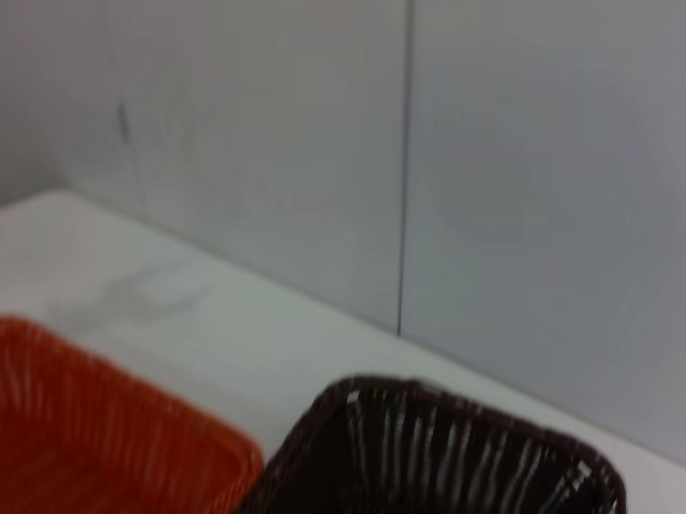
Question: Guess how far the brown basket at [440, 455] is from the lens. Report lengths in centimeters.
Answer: The distance between the lens and the brown basket at [440, 455] is 45.1 cm.

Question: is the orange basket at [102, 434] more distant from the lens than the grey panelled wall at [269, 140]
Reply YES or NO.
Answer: NO

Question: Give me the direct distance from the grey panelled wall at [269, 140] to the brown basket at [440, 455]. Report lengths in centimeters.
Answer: The grey panelled wall at [269, 140] and the brown basket at [440, 455] are 34.6 cm apart.

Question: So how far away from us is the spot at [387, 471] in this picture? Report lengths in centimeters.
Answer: The distance between the lens and the spot at [387, 471] is 47.2 cm.

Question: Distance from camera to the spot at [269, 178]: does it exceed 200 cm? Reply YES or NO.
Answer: NO

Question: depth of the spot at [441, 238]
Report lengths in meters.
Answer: From where the picture was taken, the spot at [441, 238] is about 0.570 m away.

